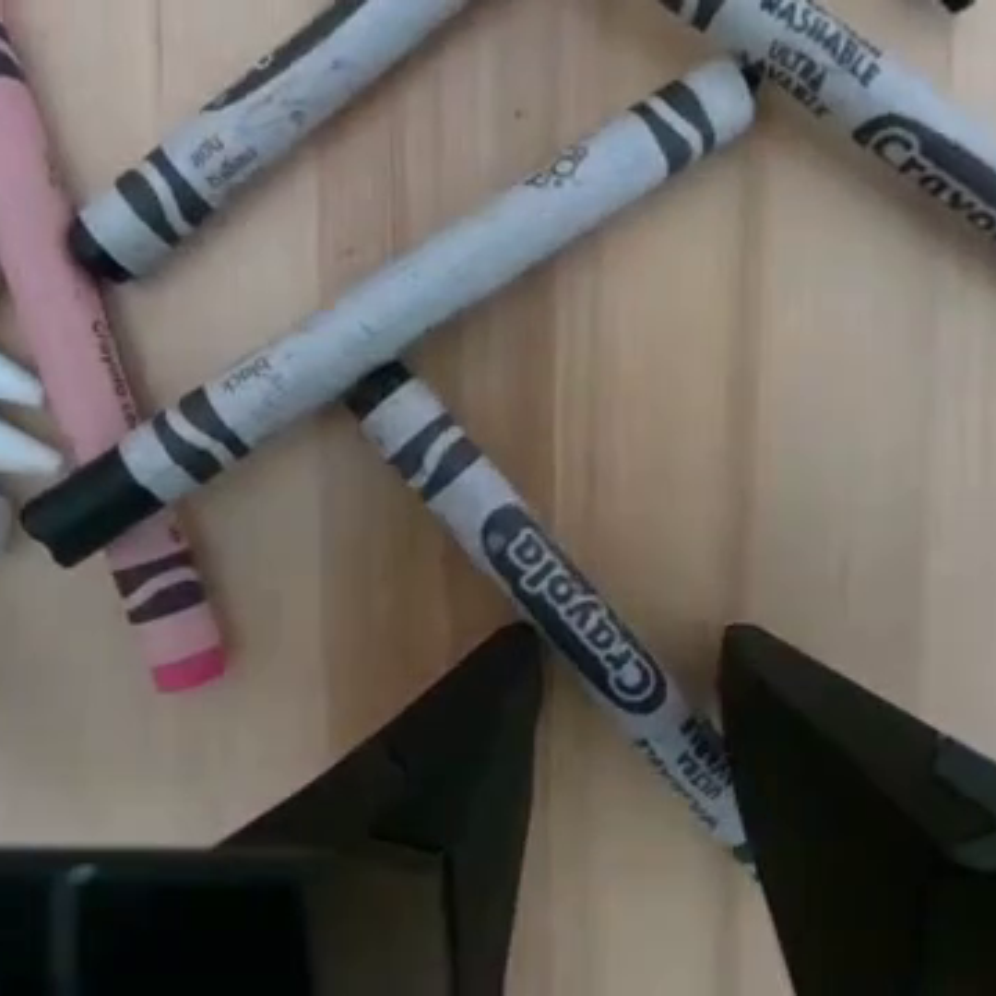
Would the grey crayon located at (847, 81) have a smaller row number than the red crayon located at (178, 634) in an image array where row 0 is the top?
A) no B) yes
B)
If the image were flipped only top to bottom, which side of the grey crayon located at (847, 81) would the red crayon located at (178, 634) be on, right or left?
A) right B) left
B)
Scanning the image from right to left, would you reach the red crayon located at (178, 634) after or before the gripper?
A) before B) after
B)
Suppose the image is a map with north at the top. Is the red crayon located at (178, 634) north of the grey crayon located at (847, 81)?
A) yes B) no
B)
